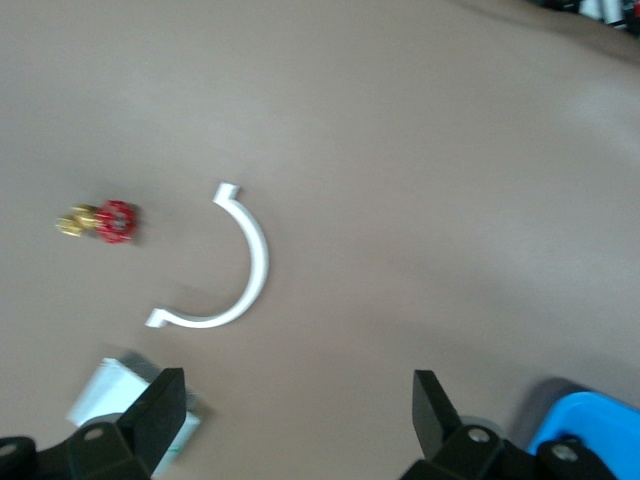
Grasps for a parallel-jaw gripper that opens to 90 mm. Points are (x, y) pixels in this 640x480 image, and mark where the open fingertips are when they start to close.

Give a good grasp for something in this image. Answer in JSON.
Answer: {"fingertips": [[120, 187], [121, 254]]}

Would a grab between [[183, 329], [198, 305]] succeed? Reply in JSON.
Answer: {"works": true}

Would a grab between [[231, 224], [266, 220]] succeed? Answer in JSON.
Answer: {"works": false, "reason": "off_balance"}

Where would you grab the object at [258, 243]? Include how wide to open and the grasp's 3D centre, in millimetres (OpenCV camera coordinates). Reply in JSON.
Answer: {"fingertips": [[242, 282], [266, 296]], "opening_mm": 33, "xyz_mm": [-83, 54, 468]}

